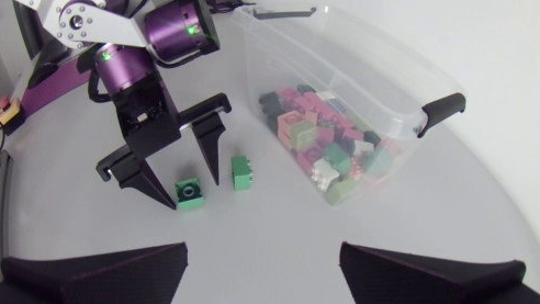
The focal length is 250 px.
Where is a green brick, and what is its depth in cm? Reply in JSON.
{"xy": [238, 160], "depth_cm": 31.2}
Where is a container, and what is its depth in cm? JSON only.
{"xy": [350, 97], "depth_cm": 17.9}
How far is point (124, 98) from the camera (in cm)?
17.8
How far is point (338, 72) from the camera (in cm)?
18.2
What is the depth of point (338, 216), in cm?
31.3
